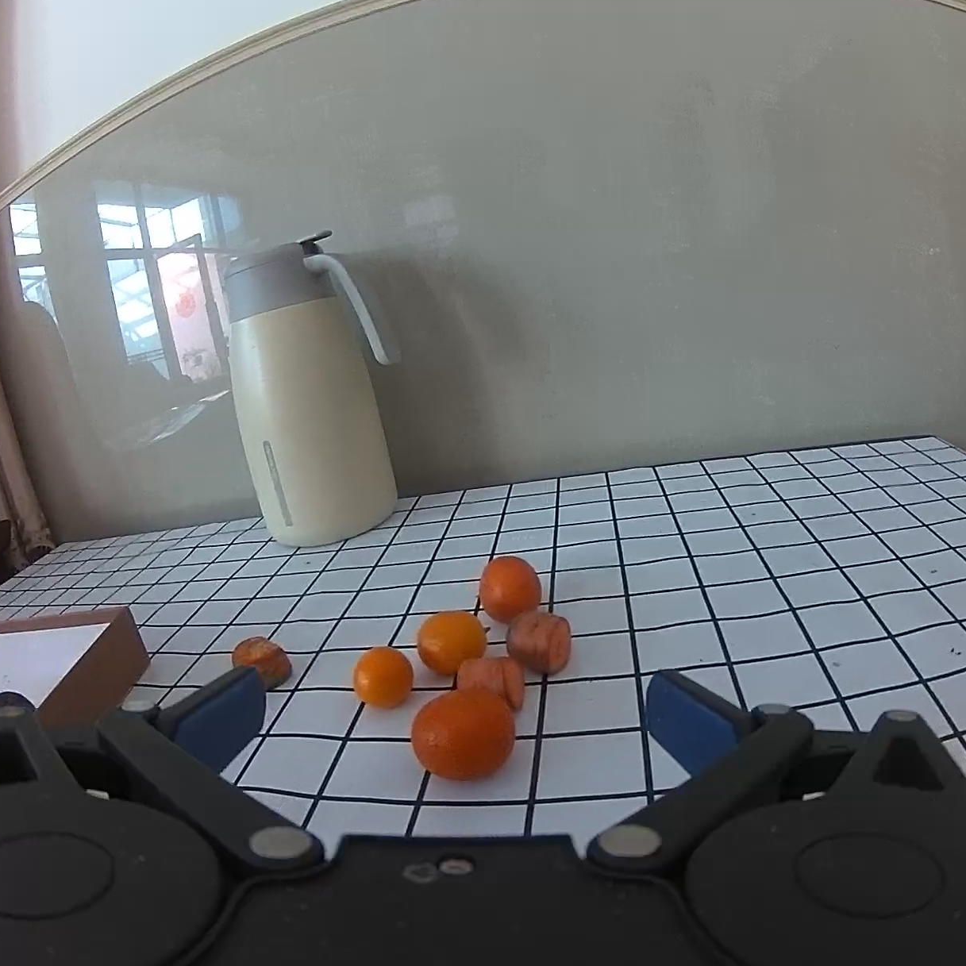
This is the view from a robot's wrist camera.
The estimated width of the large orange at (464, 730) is 4.2 cm.
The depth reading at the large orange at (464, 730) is 22.5 cm.
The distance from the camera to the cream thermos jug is 50.0 cm.
